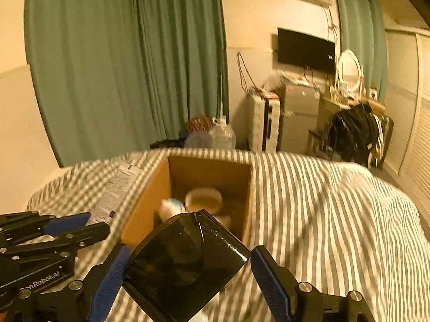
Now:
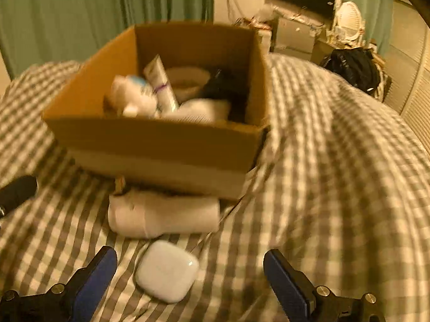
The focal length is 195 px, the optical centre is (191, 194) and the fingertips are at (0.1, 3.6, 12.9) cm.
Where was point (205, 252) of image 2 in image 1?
[212, 314]
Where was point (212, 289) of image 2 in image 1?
out of view
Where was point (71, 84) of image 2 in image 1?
[136, 213]
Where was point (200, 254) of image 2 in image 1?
[209, 314]
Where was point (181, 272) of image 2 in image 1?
out of view
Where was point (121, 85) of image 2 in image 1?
[167, 207]
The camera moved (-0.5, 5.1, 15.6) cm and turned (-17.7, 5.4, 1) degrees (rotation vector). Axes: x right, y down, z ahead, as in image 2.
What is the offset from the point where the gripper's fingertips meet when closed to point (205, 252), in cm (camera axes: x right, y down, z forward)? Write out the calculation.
In image 1: (212, 314)
Lens distortion: too large to triangulate
Depth ≈ 17.1 cm
Right of the camera ≈ 1.3 cm
Down from the camera ≈ 5.3 cm
Offset = (right, down, depth) − fingertips = (1.3, 5.3, 17.1) − (0.1, 3.6, 12.9) = (1.2, 1.7, 4.2) cm
Between the fingers? no
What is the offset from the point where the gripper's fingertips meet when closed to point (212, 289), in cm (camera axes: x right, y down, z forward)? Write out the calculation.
In image 1: out of view, so can't triangulate
Depth ≈ 15.1 cm
Right of the camera ≈ 1.8 cm
Down from the camera ≈ 8.1 cm
Offset = (right, down, depth) − fingertips = (1.8, 8.1, 15.1) − (0.1, 3.6, 12.9) = (1.7, 4.5, 2.2) cm
Between the fingers? no
